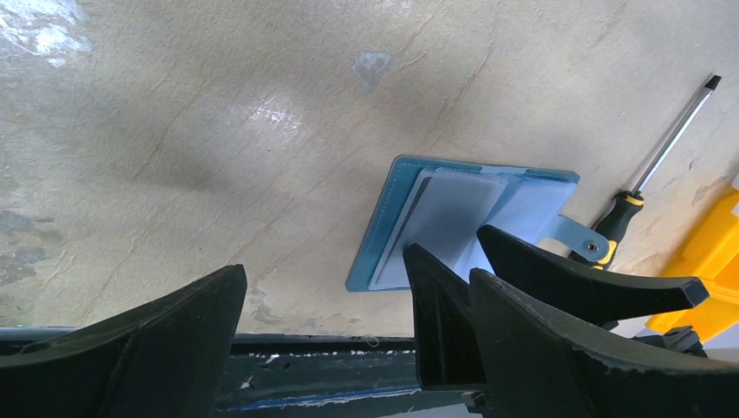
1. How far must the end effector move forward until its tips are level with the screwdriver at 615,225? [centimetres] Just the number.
12
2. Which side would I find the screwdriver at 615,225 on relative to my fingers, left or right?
right
